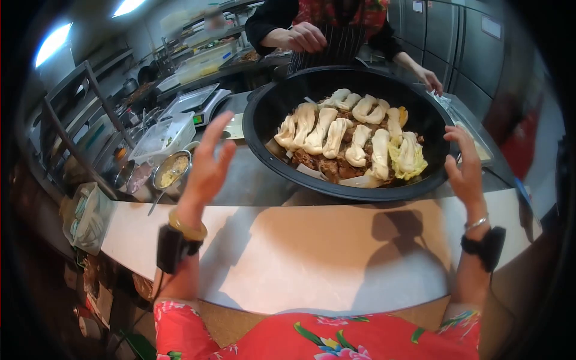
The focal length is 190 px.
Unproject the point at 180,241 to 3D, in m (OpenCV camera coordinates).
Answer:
(-0.154, 0.083, 0.216)

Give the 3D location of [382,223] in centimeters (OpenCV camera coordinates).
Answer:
(19.5, 8.6, 35.1)

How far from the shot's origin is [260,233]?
1.248 feet

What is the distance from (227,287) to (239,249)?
8.9 centimetres

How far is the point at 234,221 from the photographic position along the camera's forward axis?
40.5cm

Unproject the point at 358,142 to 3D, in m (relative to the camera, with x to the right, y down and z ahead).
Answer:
(0.144, -0.084, 0.367)

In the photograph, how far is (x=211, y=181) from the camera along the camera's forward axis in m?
0.240

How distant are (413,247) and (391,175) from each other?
0.164m

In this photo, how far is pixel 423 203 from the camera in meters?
0.355

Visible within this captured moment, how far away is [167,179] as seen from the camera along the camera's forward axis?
1.690 feet

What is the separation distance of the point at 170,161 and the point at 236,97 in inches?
24.25

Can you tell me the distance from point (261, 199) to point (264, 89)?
0.304 meters

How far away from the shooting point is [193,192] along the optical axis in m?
0.238

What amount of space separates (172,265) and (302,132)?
0.365 meters

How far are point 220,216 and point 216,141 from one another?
23.4cm

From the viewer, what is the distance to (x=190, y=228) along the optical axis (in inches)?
9.76

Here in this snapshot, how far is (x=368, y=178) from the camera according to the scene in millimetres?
331

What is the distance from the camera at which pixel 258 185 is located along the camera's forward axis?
0.507m
